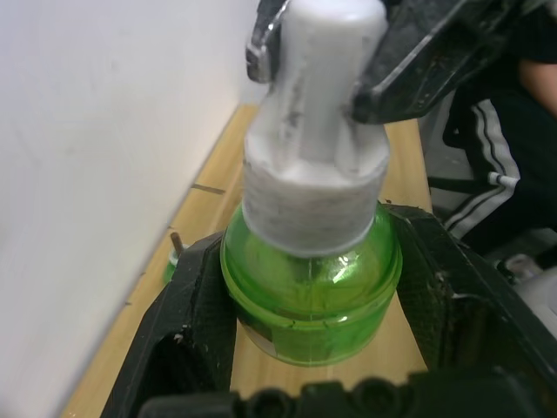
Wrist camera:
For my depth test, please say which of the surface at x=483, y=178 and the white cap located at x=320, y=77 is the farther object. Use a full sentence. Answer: In terms of distance to the camera, between the surface at x=483, y=178 and the white cap located at x=320, y=77 the larger belongs to the surface at x=483, y=178.
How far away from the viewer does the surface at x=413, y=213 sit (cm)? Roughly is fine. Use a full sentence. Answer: The z-distance from the camera to the surface at x=413, y=213 is 8 centimeters.
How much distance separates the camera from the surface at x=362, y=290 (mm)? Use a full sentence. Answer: The z-distance from the camera to the surface at x=362, y=290 is 70 millimeters.
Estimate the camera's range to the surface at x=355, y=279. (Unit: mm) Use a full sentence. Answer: In camera coordinates, the surface at x=355, y=279 has a depth of 69 millimeters.
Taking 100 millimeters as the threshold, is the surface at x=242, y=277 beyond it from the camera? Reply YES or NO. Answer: NO.
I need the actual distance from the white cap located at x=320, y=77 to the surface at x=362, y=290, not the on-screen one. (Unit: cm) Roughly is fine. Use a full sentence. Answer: The estimated distance from the surface at x=362, y=290 to the white cap located at x=320, y=77 is 4 centimeters.
